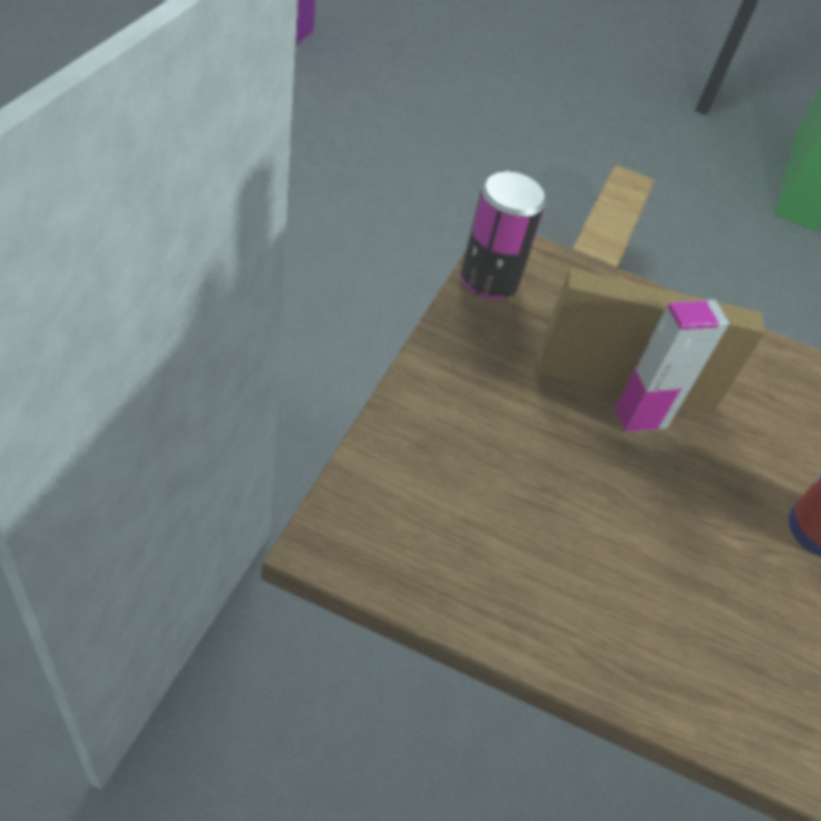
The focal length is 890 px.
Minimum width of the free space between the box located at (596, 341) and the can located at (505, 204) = 3.1 inches
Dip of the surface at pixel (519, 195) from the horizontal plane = 0°
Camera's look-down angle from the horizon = 50°
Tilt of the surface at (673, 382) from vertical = 0°
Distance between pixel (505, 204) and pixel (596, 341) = 6.3 inches
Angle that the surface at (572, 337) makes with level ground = 90°
